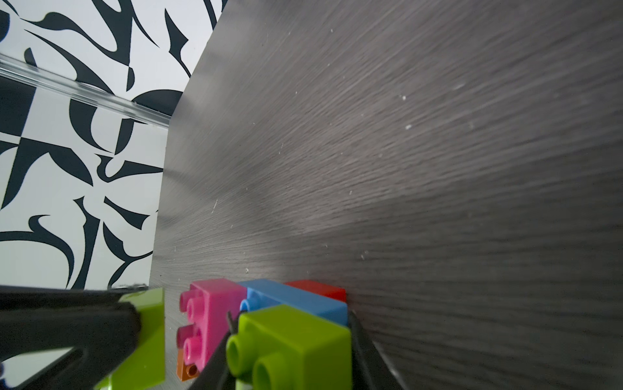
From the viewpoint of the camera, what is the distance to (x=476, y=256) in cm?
7.4

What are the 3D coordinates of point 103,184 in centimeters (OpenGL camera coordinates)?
(-55.2, 3.2, -60.4)

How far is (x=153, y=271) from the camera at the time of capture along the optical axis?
0.60 metres

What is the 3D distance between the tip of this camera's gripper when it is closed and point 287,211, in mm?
78

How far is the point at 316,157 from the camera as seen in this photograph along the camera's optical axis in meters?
0.14

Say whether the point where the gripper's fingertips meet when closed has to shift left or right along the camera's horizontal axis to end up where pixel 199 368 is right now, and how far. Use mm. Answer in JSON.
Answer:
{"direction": "left", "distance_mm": 44}

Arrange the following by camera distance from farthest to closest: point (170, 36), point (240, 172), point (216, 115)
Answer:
point (170, 36) → point (216, 115) → point (240, 172)

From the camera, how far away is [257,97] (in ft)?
0.75

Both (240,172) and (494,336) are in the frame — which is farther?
(240,172)

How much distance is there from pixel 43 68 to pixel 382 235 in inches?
34.07

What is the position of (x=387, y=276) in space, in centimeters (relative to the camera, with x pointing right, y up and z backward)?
(3.8, -3.3, -9.7)

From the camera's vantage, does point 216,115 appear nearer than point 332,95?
No

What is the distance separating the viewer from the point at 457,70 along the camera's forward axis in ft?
0.28

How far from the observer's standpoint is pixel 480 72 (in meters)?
0.08

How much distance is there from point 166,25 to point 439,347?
0.63 meters

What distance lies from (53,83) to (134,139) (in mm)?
197

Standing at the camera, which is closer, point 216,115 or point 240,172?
point 240,172

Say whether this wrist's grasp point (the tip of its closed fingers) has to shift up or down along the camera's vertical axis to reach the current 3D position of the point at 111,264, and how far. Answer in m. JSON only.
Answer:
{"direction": "down", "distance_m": 0.120}

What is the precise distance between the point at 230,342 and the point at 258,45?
0.898ft

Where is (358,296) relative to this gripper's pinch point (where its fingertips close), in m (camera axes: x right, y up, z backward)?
(0.027, 0.005, -0.012)

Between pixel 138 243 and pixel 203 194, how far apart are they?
464 millimetres

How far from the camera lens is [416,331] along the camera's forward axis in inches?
3.35

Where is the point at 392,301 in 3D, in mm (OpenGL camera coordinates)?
(39, -42, -94)

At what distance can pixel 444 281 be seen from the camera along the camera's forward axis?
8.0cm

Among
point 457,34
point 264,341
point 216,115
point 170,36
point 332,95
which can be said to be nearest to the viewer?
point 264,341

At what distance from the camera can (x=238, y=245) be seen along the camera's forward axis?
0.707 ft

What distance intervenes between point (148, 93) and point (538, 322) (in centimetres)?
82.1
